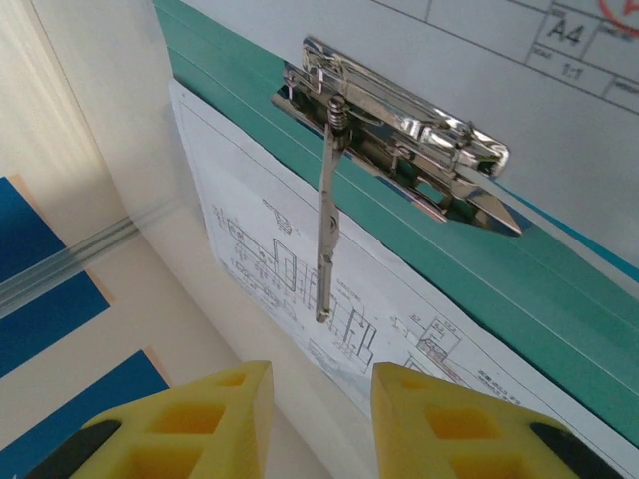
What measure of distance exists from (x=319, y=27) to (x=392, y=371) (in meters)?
0.100

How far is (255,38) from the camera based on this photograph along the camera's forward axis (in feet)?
0.481

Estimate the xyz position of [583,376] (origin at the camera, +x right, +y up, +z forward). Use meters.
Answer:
(0.080, -0.041, 0.117)

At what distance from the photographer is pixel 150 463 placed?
0.059m

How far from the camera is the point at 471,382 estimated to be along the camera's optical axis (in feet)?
0.542

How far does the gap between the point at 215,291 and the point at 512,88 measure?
19.17 inches

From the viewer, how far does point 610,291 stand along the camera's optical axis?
3.76 inches

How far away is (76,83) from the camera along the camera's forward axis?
1.493 feet

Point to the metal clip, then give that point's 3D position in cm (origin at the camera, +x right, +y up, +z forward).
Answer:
(399, 124), at (2.4, 3.4, 11.5)

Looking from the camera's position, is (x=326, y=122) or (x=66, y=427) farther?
(x=66, y=427)

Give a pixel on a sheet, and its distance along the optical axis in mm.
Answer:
(261,240), 267 mm

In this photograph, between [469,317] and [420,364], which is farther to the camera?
[420,364]

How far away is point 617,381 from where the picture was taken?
0.109m

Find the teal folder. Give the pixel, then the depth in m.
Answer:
(519, 289), 0.118 m

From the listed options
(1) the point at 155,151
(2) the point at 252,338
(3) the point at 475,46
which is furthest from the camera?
(2) the point at 252,338

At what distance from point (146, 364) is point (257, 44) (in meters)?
0.740

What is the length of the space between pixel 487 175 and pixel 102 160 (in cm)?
68.6

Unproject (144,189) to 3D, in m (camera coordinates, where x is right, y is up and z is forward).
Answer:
(-0.223, 0.065, 0.502)

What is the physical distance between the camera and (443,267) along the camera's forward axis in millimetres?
139

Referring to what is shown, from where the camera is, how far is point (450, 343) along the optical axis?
16.1 cm
